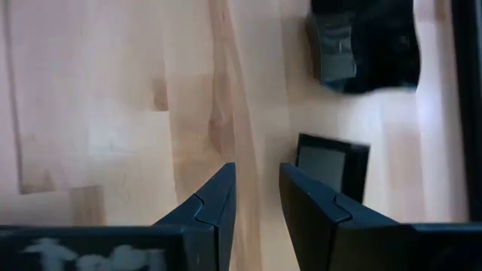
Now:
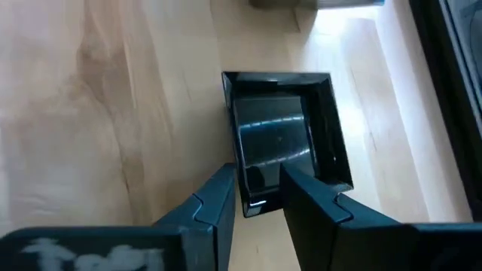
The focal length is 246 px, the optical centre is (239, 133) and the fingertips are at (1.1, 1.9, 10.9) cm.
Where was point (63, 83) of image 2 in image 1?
[201, 142]
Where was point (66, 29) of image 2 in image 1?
[203, 108]
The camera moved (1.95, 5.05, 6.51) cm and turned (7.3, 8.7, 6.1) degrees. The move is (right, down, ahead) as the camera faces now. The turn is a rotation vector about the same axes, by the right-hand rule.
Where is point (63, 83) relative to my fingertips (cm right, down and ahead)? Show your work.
In image 1: (201, 142)
Lens distortion: small
With the camera's turn undone = (201, 142) rotated by (-7.3, -8.7, -6.1) degrees = (164, 181)
Parallax in x = 164 - 63 = 101 px
Pixels from centre = 164 - 239 = -75 px
Depth = (focal length * move right - pixels from centre * move ahead) / parallax = (246 * 1.95 - (-75) * 6.51) / 101 = (479.7 - (-488.25)) / 101 = 967.95 / 101 = 9.6 cm
Right of the camera ~ -7.0 cm
Down from the camera ~ -2.0 cm
Offset = (right, down, depth) - fingertips = (-7.0, -2.0, 9.6) - (1.1, 1.9, 10.9) = (-8.1, -3.9, -1.3) cm
Between the fingers? no
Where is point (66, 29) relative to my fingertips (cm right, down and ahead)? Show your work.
In image 1: (203, 108)
Lens distortion: small
With the camera's turn undone = (203, 108) rotated by (-7.3, -8.7, -6.1) degrees = (163, 145)
Parallax in y = 145 - 29 = 116 px
Pixels from centre = 145 - 133 = 12 px
Depth = (focal length * move down - pixels from centre * move ahead) / parallax = (246 * 5.05 - 12 * 6.51) / 116 = (1242.3 - 78.12) / 116 = 1164.18 / 116 = 10.0 cm
Right of the camera ~ -7.2 cm
Down from the camera ~ -4.3 cm
Offset = (right, down, depth) - fingertips = (-7.2, -4.3, 10.0) - (1.1, 1.9, 10.9) = (-8.3, -6.2, -0.9) cm
Between the fingers? no
